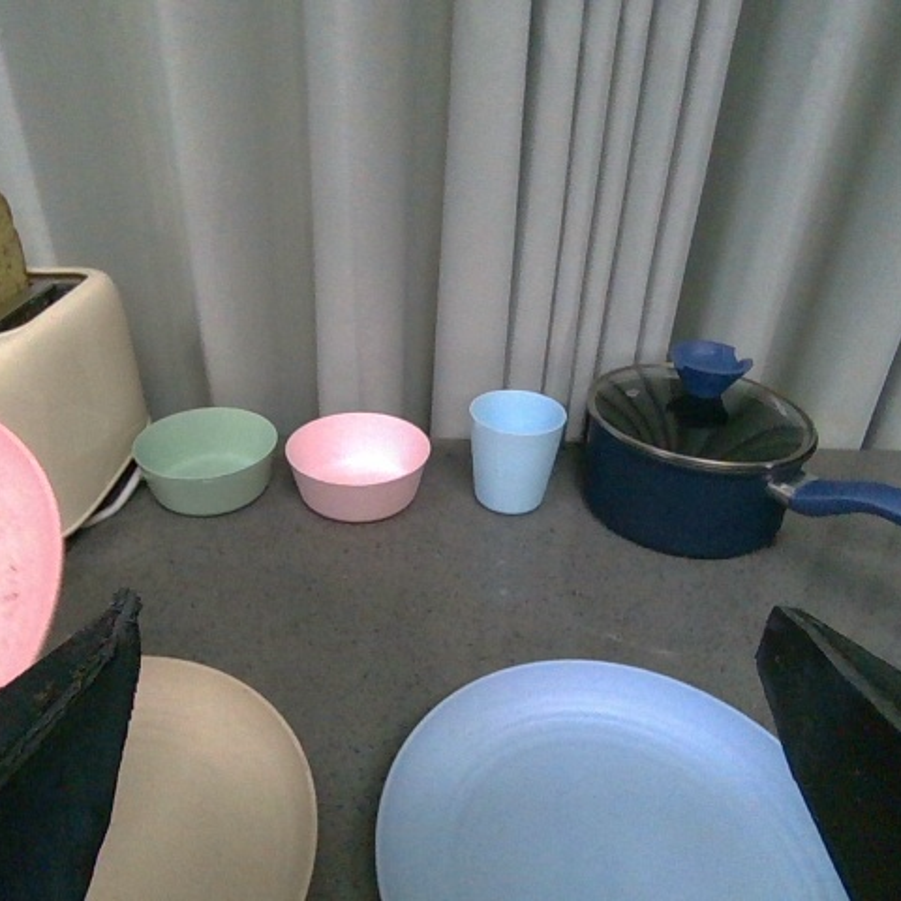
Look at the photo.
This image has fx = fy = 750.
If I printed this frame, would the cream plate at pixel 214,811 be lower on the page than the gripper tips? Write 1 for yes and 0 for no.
1.
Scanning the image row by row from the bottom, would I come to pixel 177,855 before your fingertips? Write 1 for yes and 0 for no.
1.
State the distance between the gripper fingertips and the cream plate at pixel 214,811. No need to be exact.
Looks like 32 cm.
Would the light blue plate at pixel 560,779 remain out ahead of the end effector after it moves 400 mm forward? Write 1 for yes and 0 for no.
0
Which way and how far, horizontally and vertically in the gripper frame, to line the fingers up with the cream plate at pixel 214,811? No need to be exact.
The alignment correction needed for the cream plate at pixel 214,811 in gripper coordinates is 9 cm to the left and 26 cm down.
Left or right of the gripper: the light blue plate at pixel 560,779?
Right for the light blue plate at pixel 560,779.
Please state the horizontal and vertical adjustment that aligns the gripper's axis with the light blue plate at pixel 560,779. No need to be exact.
You'd move 8 cm to the right and 27 cm down.
